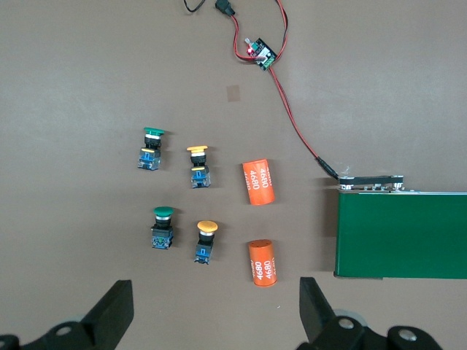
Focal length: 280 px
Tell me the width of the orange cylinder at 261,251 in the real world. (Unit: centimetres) 4.5 centimetres
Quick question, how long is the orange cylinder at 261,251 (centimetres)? 8.5 centimetres
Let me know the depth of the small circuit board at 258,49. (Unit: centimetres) 51.2 centimetres
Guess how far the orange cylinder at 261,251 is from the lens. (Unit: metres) 0.524 metres
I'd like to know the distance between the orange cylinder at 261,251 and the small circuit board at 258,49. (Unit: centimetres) 37.0 centimetres
